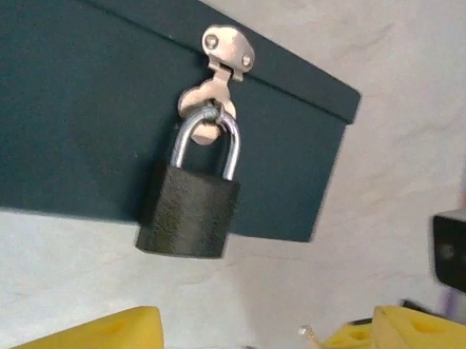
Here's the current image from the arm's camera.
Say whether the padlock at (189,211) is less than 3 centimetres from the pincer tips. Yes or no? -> no
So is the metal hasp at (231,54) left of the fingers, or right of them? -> left
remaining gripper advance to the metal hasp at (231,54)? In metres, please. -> 0.076 metres
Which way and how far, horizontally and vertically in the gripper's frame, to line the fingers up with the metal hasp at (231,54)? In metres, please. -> left 0.012 metres / up 0.046 metres
